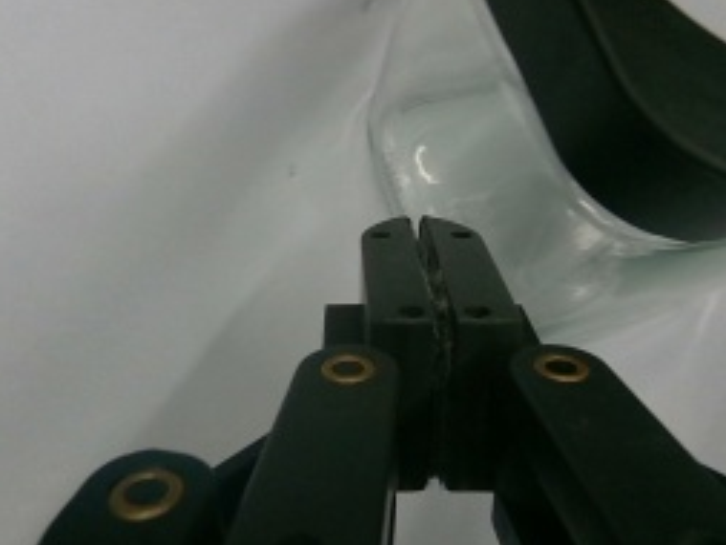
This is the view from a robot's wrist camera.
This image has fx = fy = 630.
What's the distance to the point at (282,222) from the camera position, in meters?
0.143 m
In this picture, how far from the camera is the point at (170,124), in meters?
0.146 m
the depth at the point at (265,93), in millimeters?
154 mm
